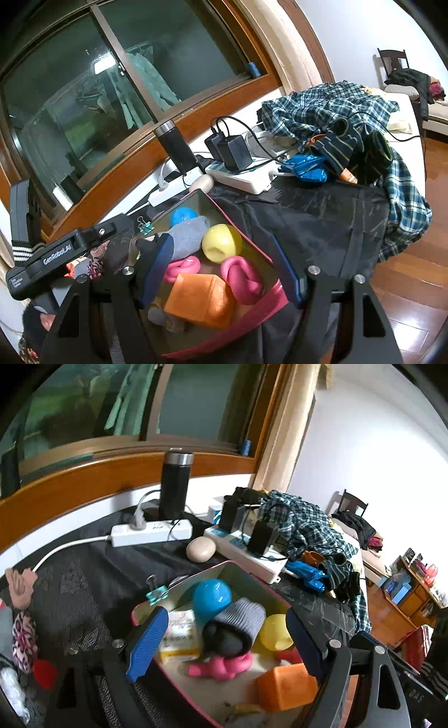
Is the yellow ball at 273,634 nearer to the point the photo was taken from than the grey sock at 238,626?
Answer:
no
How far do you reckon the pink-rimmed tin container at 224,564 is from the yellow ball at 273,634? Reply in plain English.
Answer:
Around 13.0 cm.
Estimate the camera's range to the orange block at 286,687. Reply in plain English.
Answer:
I'd say 13.8 cm.
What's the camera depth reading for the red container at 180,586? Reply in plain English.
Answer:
22.2 cm from the camera.
